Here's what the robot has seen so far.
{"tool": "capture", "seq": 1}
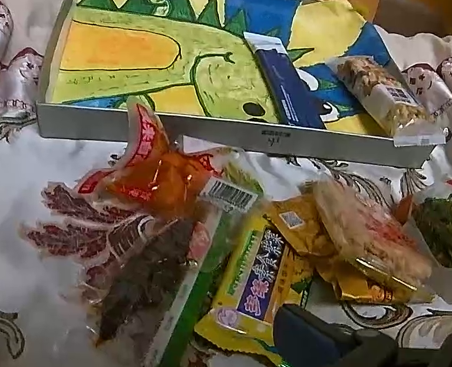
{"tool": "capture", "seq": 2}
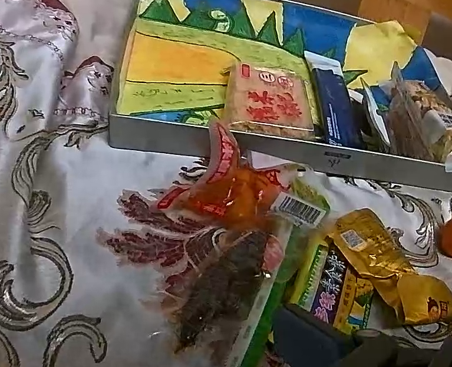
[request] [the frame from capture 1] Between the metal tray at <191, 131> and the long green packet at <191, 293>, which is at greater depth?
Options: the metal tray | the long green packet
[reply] the metal tray
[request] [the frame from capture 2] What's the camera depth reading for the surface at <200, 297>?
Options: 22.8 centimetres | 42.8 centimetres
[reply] 22.8 centimetres
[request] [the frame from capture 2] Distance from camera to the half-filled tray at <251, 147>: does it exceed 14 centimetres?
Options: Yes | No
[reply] Yes
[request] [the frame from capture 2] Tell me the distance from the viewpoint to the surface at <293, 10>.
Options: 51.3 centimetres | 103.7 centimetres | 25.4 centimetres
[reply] 51.3 centimetres
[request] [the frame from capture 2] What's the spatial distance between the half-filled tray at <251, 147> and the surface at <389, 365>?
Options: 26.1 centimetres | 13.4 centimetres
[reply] 26.1 centimetres
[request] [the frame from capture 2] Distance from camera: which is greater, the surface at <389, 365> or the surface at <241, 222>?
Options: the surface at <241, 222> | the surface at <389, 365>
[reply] the surface at <241, 222>
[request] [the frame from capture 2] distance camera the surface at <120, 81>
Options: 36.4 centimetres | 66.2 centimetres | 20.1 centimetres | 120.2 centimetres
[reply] 36.4 centimetres
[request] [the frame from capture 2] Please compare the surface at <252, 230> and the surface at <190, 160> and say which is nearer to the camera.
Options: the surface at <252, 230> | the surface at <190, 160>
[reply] the surface at <252, 230>
